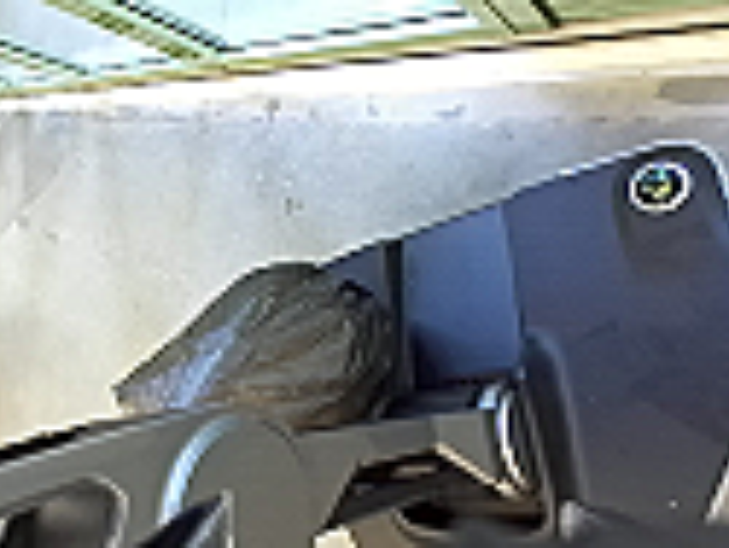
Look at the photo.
> Determine whether the spot at (x=352, y=358) or the indoor floor at (x=142, y=189) is closer to the camera.
The spot at (x=352, y=358), I think.
> Measure how far the spot at (x=475, y=218) and the indoor floor at (x=142, y=189) are from each other.
They're about 1.494 metres apart.
> how far the spot at (x=125, y=107) from the spot at (x=352, y=358)
About 1.742 metres.
> Ranking the spot at (x=55, y=317) and the spot at (x=247, y=131) by distance from the camera, which comes out farther?
I think the spot at (x=55, y=317).
> Need the farther of the spot at (x=271, y=405) and the spot at (x=125, y=107) from the camera.
The spot at (x=125, y=107) sits farther back.
> For this image, is the camera closer to the spot at (x=469, y=422) or not, when compared with the spot at (x=475, y=218)?
Yep
